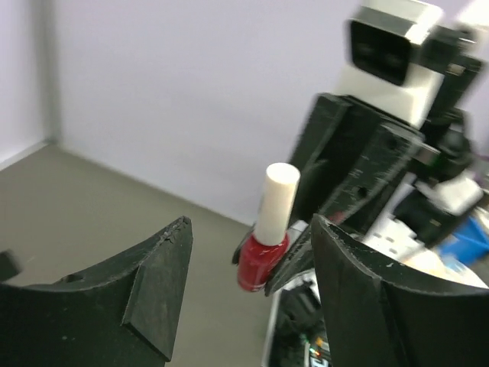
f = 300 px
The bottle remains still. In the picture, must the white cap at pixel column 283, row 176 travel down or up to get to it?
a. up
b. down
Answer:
b
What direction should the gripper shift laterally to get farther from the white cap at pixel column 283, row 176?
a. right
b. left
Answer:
b
